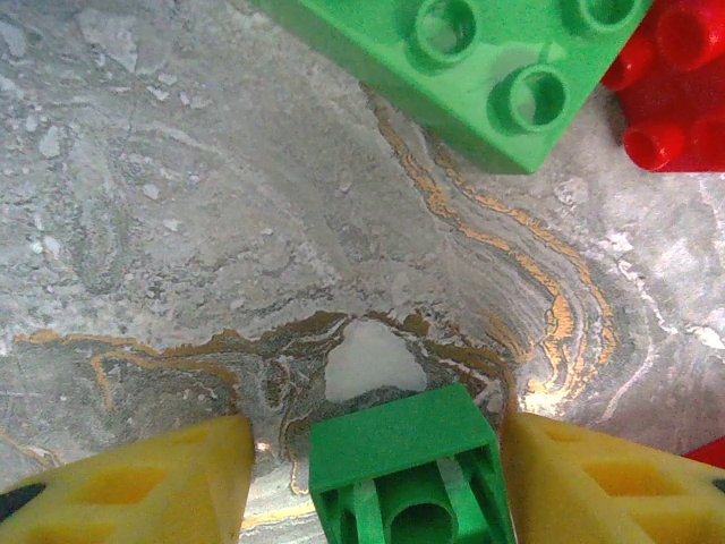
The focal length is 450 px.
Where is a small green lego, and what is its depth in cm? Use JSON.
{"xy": [406, 470], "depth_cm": 8.2}
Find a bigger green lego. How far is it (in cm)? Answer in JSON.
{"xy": [496, 74], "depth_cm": 6.4}
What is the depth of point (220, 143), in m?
0.080
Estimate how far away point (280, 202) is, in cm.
8.4
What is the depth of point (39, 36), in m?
0.074
